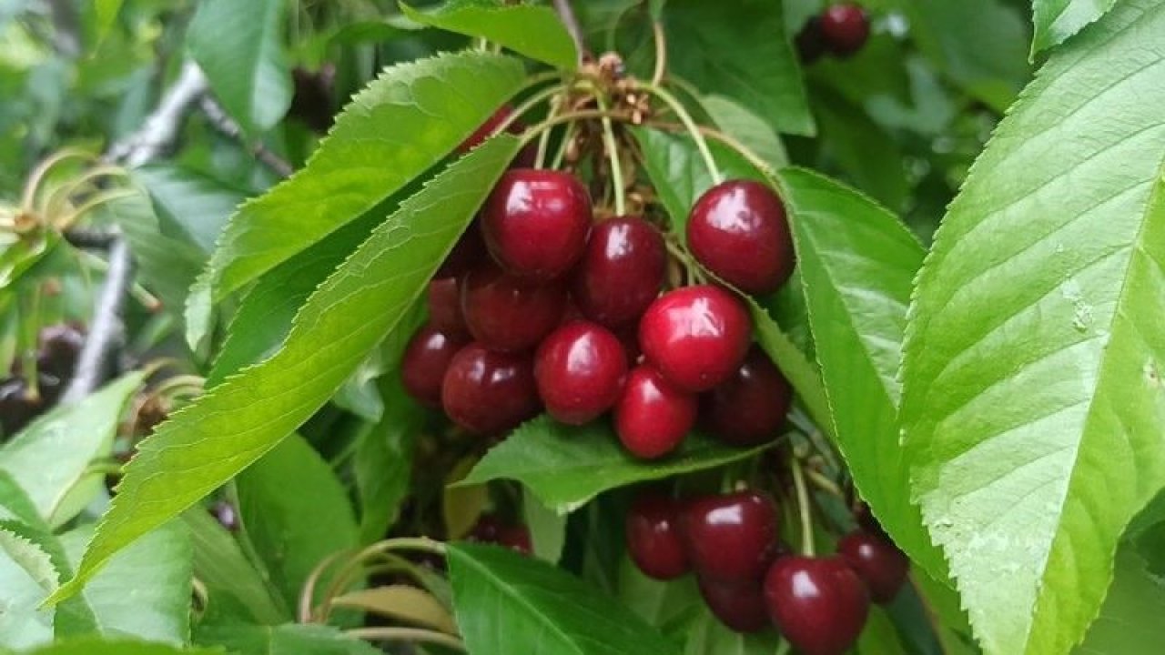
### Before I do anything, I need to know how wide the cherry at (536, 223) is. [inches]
0.9 inches.

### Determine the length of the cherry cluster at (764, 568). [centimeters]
5.9 centimeters.

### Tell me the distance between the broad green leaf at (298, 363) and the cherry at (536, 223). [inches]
2.3 inches.

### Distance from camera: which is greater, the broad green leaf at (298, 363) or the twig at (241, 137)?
The twig.

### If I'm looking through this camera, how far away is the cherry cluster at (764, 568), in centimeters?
37.4 centimeters.

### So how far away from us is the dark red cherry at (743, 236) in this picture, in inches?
13.8 inches.

